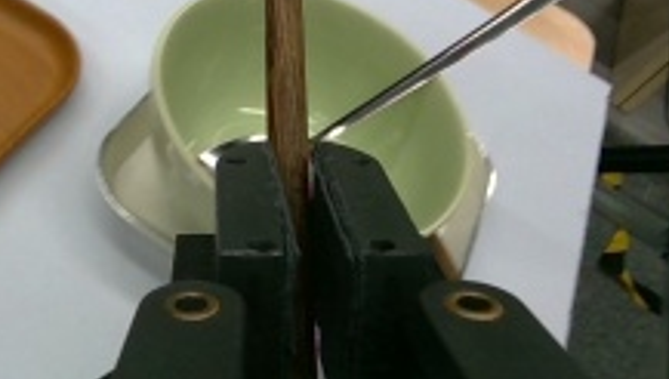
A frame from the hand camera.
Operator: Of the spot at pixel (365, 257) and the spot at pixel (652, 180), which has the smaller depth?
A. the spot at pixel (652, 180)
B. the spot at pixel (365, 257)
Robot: B. the spot at pixel (365, 257)
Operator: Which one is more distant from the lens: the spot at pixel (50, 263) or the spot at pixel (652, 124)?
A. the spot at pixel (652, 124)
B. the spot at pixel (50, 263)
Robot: A. the spot at pixel (652, 124)
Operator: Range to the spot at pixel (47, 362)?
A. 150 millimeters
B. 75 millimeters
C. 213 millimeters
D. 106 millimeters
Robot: C. 213 millimeters
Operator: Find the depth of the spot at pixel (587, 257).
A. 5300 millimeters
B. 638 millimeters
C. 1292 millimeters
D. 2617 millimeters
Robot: C. 1292 millimeters
